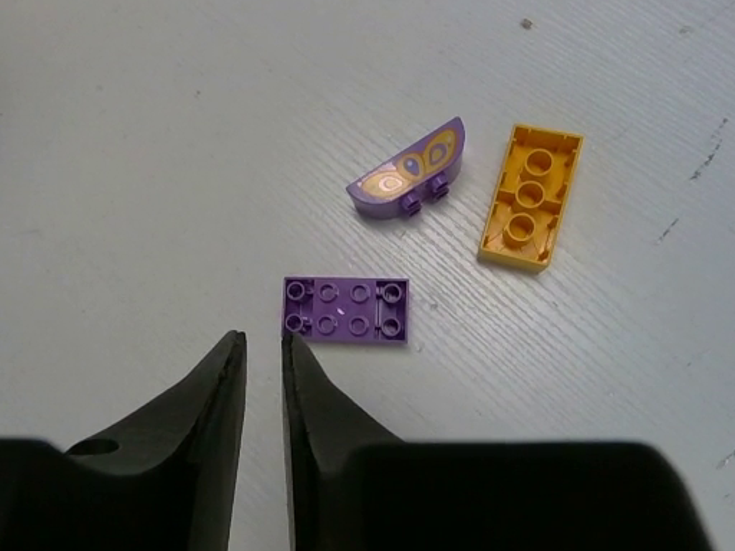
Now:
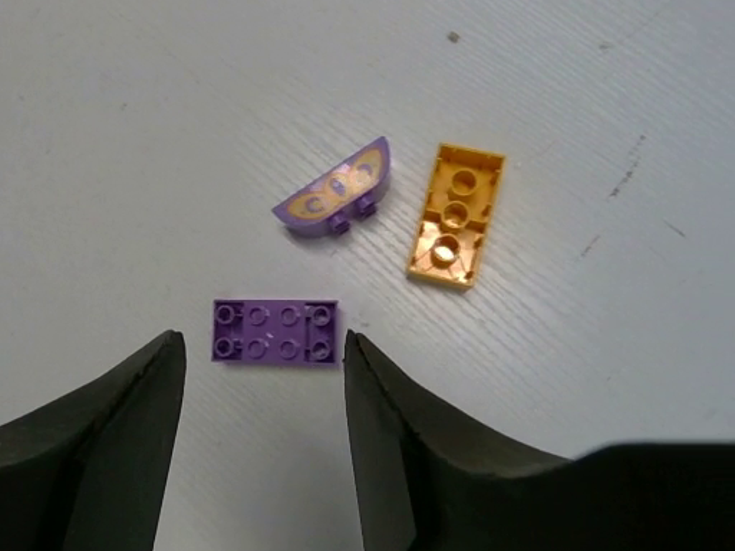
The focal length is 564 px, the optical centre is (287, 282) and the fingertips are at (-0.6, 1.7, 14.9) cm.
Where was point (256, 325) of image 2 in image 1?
[326, 301]
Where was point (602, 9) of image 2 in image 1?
out of view
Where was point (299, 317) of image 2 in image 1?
[369, 295]
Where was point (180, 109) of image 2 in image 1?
[252, 96]
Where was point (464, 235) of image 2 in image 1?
[538, 215]
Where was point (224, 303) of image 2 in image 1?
[295, 280]
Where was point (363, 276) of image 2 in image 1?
[433, 257]
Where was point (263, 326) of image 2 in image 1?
[333, 303]
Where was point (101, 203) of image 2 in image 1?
[173, 185]
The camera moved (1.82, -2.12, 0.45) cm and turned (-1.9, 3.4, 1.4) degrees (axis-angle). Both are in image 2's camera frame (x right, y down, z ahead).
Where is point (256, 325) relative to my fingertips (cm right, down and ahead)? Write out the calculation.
Match in image 1: (326, 301)
Lens distortion: small
With the camera's turn undone = (326, 301) rotated by (1.9, -3.4, -1.4) degrees = (293, 282)
Parallax in y = 282 - 325 = -43 px
Pixels from centre = 282 - 282 = 0 px
Depth = (focal length · move down - pixels from centre · move ahead) / parallax = (564 · (-2.12) - 0 · 0.45) / (-43) = (-1195.68 - 0) / (-43) = -1195.68 / (-43) = 27.8 cm
Right of the camera = (x - centre x) · depth / focal length = (256 - 287) · 27.8 / 564 = -1.5 cm
Down from the camera = (y - centre y) · depth / focal length = (325 - 282) · 27.8 / 564 = 2.1 cm
From the fingertips = (right, down, depth) - fingertips = (-1.5, 2.1, 27.8) - (-0.6, 1.7, 14.9) = (-0.9, 0.4, 12.9) cm
Between the fingers? no
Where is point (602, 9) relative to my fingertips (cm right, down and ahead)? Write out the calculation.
Match in image 1: out of view, so can't triangulate
Depth by eye ≈ 27.8 cm
Right of the camera ≈ 15.7 cm
Down from the camera ≈ -13.7 cm
From the fingertips = (right, down, depth) - fingertips = (15.7, -13.7, 27.8) - (-0.6, 1.7, 14.9) = (16.3, -15.4, 12.9) cm
Between the fingers? no
